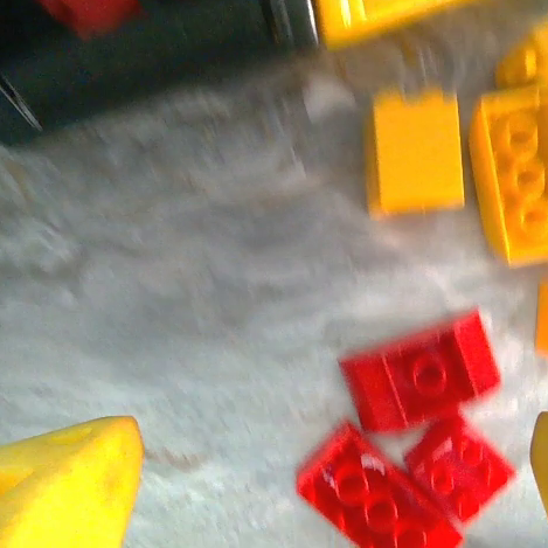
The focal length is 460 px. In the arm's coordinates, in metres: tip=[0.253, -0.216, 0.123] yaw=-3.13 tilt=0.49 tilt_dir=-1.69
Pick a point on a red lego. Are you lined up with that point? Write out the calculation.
Red lego: pixel (411, 381)
Where the gripper would land: (317, 359)
Error right in the image ≈ 0.037 m
Error up in the image ≈ -0.006 m
Image right, in the arm's axes = (cos(yaw), sin(yaw)) = (cos(-3.13), sin(-3.13)) = (-1.000, -0.012)
Image up, in the arm's axes = (-sin(yaw), cos(yaw)) = (0.012, -1.000)
Move = error right · image right + error up · image up = 0.037 · (-1.000, -0.012) + (-0.006) · (0.012, -1.000) = (-0.037, 0.006) m
Goal = tip + move = (0.253, -0.216) + (-0.037, 0.006) = (0.216, -0.210) m
Distance to move = √((-0.037)² + 0.006²) = 0.037 m
Lined up (within 0.02 m)? 0.037 ≥ 0.02, so no
